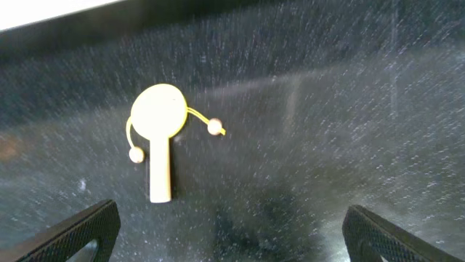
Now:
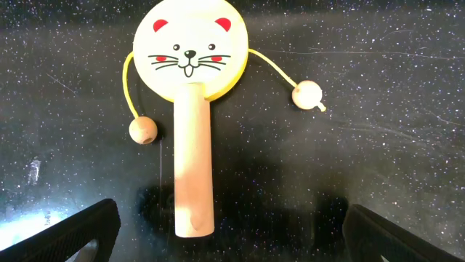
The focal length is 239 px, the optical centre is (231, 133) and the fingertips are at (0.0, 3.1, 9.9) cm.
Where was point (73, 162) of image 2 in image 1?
[102, 178]
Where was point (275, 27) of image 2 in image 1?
[200, 98]
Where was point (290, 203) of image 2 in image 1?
[213, 183]
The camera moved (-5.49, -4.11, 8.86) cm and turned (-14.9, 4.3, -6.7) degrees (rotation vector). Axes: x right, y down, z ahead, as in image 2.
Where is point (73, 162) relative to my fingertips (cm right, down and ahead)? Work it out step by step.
Match in image 1: (102, 178)
Lens distortion: small
Corrected for the turn = (102, 178) rotated by (14.9, -4.3, 6.7) degrees = (78, 99)
Shift in y = 99 − 162 = -63 px
Pixels from centre = 99 − 133 = -34 px
Depth = (focal length × move down − pixels from centre × move ahead) ÷ shift = (239 × (-4.11) − (-34) × 8.86) ÷ (-63) = (-982.29 − (-301.24)) ÷ (-63) = -681.05 ÷ (-63) = 10.8 cm
Right of the camera = (x − centre x) × depth ÷ focal length = (73 − 231) × 10.8 ÷ 239 = -7.1 cm
Down from the camera = (y − centre y) × depth ÷ focal length = (162 − 133) × 10.8 ÷ 239 = 1.3 cm
From the fingertips = (right, down, depth) − fingertips = (-7.1, 1.3, 10.8) − (0.0, 3.1, 9.9) = (-7.1, -1.8, 0.9) cm
Between the fingers? no
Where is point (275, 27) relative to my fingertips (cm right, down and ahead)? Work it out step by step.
Match in image 1: (200, 98)
Lens distortion: small
Corrected for the turn = (200, 98) rotated by (14.9, -4.3, 6.7) degrees = (187, 25)
Shift in x = 187 − 275 = -88 px
Pixels from centre = 187 − 231 = -44 px
Depth = (focal length × move right − pixels from centre × move ahead) ÷ shift = (239 × (-5.49) − (-44) × 8.86) ÷ (-88) = (-1312.11 − (-389.84)) ÷ (-88) = -922.27 ÷ (-88) = 10.5 cm
Right of the camera = (x − centre x) × depth ÷ focal length = (275 − 231) × 10.5 ÷ 239 = 1.9 cm
Down from the camera = (y − centre y) × depth ÷ focal length = (27 − 133) × 10.5 ÷ 239 = -4.7 cm
From the fingertips = (right, down, depth) − fingertips = (1.9, -4.7, 10.5) − (0.0, 3.1, 9.9) = (1.9, -7.8, 0.6) cm
Between the fingers? no
